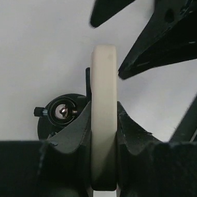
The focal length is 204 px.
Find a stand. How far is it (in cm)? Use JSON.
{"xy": [60, 111], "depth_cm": 18.0}
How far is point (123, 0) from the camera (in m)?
0.21
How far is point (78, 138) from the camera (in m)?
0.08
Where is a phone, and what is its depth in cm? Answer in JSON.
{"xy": [105, 84], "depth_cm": 10.3}
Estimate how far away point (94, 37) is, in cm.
40.2
